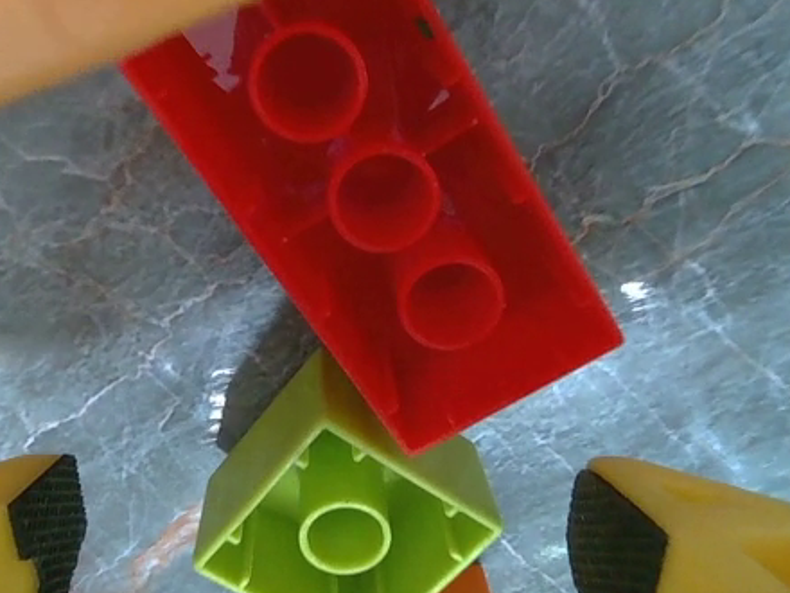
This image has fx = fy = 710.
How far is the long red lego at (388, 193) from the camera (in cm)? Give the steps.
Physical size ≈ 3.0 cm
Opposite edges: (268, 262), (501, 129)
Size in pixels = √((501 − 268)² + (262 − 129)²) = 268 px
Depth = focal length × physical size ÷ size in pixels = 710 × 3.0 ÷ 268 = 7.9 cm
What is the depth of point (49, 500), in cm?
8.3
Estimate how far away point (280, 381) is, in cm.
11.6
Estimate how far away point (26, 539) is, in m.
0.077
